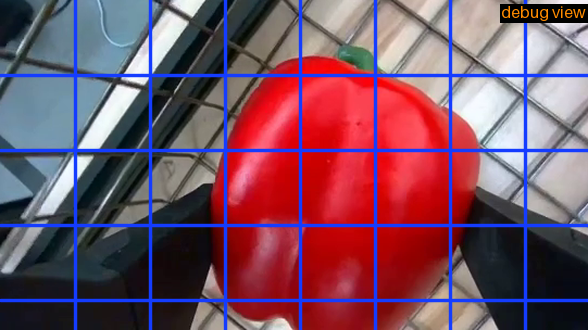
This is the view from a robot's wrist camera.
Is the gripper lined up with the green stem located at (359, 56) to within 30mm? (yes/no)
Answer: no
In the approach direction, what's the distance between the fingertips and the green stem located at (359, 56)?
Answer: 21mm
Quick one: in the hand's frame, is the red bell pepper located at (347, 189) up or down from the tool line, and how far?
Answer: up 15mm
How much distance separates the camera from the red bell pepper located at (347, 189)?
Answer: 83mm
